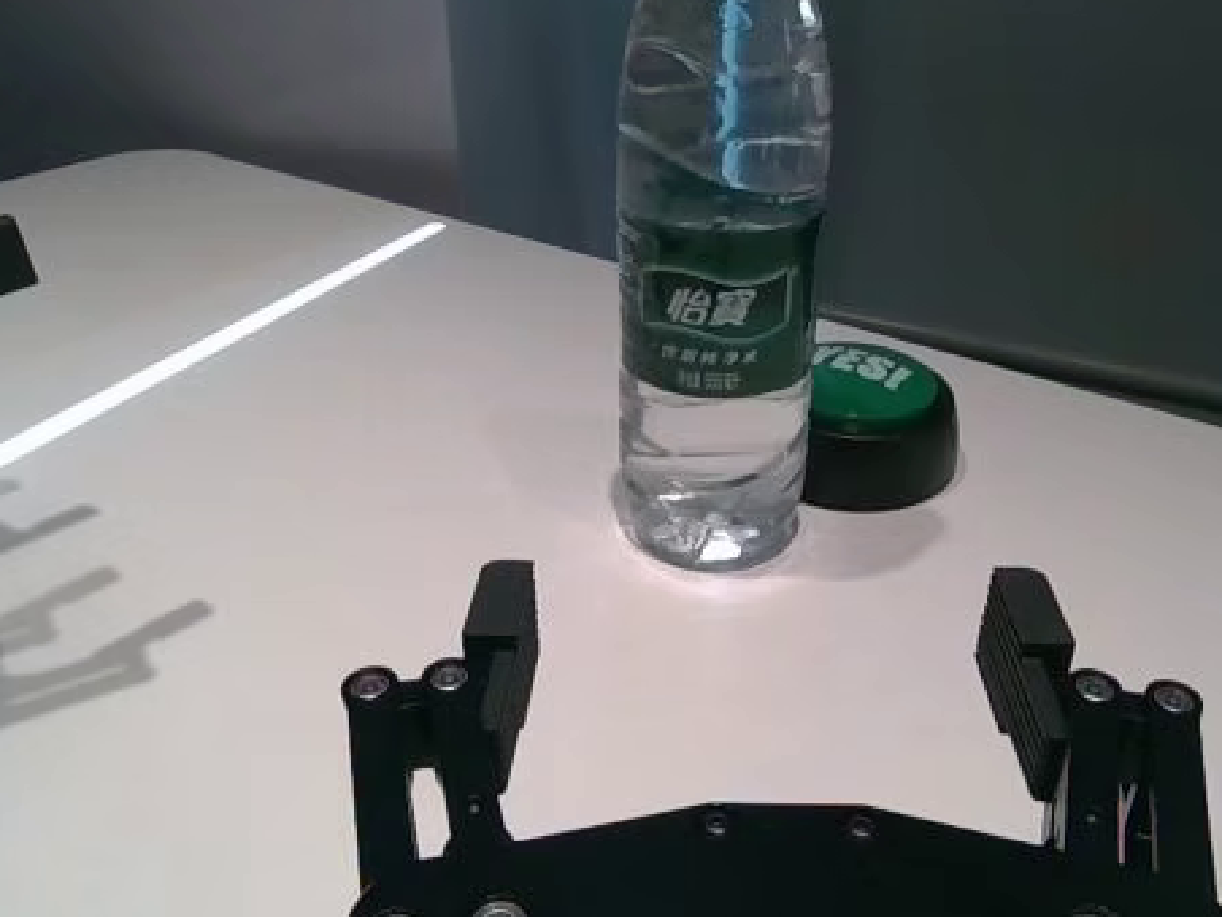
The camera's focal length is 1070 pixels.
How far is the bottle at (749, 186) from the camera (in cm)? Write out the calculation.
Physical span ~ 6.1 cm
Opposite edges: (617, 185), (825, 187)
Apparent span = sqrt((825 - 617)**2 + (187 - 185)**2) = 208 px
Distance = focal length * physical span / apparent span = 1070 * 6.1 / 208 = 31.4 cm
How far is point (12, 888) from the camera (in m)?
0.256
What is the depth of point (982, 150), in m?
0.946
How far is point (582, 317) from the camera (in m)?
0.545
